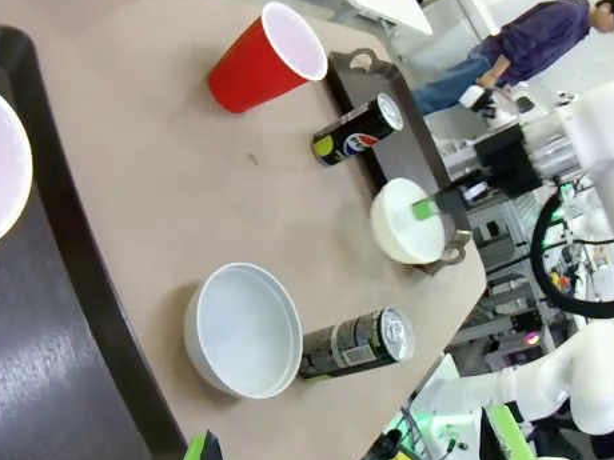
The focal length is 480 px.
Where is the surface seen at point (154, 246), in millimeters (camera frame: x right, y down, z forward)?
(-136, 13, 415)

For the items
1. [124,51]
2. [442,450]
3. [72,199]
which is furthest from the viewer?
[442,450]

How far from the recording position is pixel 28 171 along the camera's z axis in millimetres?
221

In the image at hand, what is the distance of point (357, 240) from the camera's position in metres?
0.65

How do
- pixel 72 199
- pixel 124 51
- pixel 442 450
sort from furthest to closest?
1. pixel 442 450
2. pixel 124 51
3. pixel 72 199

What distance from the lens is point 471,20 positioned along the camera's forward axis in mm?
3033

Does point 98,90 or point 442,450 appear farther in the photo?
point 442,450

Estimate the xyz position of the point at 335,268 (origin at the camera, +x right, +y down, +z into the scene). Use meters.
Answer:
(0.035, 0.047, 0.592)

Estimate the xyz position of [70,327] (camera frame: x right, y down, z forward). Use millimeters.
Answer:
(-172, 69, 317)

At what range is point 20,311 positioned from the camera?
28.9cm

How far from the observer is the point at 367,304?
0.61 metres

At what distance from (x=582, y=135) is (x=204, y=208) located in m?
0.40

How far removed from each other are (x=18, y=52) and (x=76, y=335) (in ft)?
0.75

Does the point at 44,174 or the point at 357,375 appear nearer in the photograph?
the point at 44,174

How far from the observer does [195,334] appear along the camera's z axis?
1.171 feet

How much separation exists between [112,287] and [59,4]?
294 mm

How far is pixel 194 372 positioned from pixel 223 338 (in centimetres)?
4.0

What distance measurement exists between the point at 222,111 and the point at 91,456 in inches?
15.15

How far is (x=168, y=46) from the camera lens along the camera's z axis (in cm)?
50.4

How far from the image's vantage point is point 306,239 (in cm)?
57.1

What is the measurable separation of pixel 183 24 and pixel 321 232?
30.5cm

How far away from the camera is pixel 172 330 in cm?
39.2

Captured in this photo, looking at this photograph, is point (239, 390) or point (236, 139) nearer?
point (239, 390)
